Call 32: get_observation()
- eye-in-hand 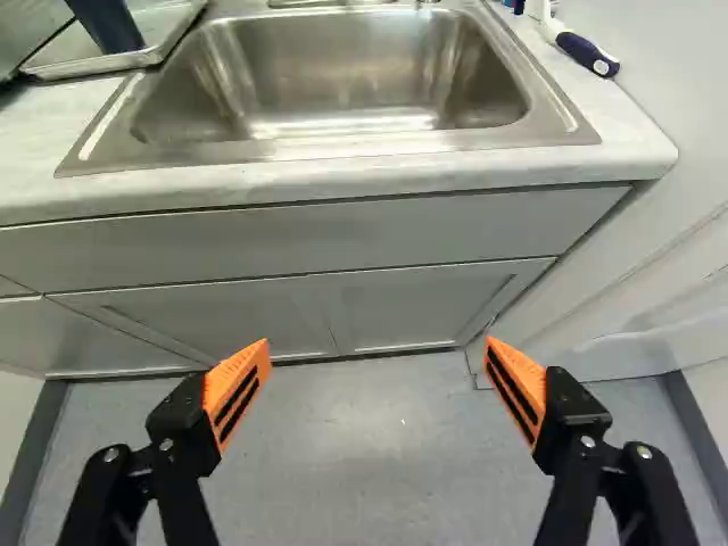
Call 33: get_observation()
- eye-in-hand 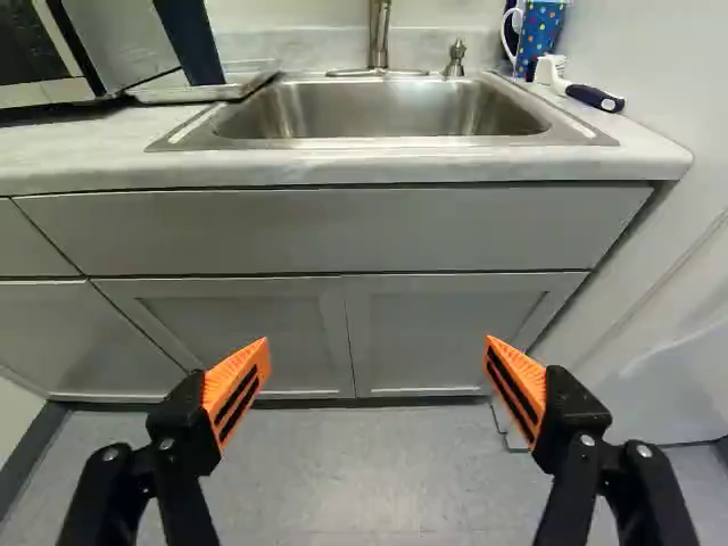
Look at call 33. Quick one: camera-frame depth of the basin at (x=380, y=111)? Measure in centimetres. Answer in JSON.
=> {"answer_cm": 69}
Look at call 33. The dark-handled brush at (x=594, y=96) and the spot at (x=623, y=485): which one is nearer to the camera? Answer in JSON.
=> {"answer": "spot at (x=623, y=485)"}
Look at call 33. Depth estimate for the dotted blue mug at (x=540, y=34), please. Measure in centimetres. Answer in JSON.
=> {"answer_cm": 59}
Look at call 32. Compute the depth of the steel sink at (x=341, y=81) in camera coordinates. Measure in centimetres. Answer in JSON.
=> {"answer_cm": 60}
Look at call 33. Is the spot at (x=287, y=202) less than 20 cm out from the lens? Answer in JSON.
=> {"answer": false}
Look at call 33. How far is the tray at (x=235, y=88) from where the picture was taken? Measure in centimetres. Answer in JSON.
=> {"answer_cm": 51}
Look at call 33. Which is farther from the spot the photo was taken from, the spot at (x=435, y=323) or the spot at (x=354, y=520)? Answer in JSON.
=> {"answer": "spot at (x=354, y=520)"}
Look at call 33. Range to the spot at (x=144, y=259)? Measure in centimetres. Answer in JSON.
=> {"answer_cm": 45}
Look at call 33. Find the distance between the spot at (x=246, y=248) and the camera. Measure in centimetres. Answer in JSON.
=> {"answer_cm": 43}
